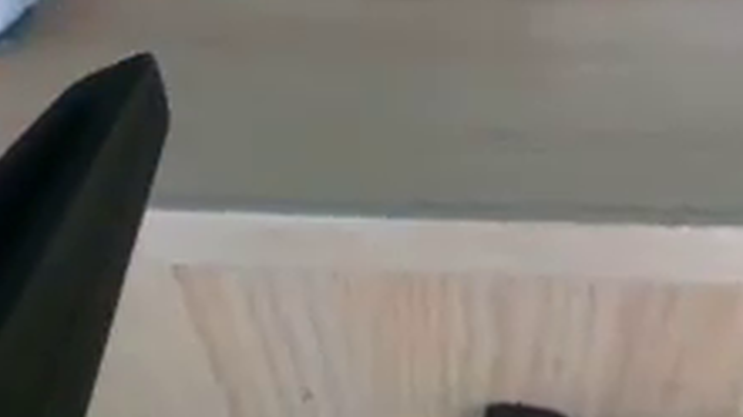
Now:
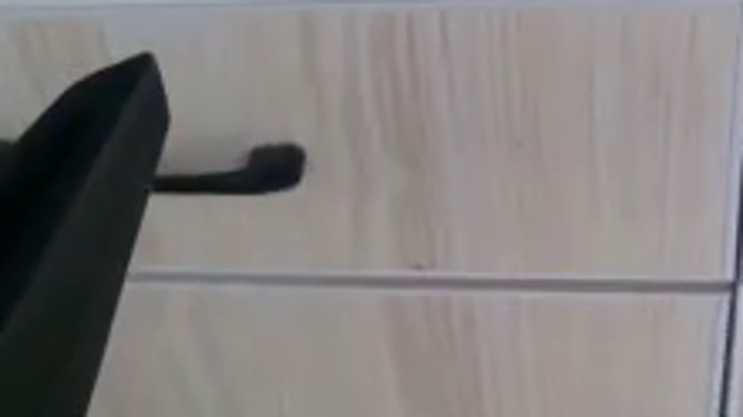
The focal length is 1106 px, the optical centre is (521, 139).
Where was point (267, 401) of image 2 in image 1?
out of view
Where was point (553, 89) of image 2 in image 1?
out of view
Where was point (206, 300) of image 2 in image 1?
out of view
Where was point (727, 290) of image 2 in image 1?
out of view
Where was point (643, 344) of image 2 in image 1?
out of view
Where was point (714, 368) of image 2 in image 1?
out of view
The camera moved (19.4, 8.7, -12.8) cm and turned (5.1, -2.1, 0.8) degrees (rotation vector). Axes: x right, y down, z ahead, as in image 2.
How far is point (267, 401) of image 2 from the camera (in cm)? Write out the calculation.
In image 1: out of view, so can't triangulate
Depth ≈ 47.4 cm
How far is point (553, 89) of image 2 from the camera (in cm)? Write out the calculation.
In image 1: out of view, so can't triangulate
Depth ≈ 35.8 cm
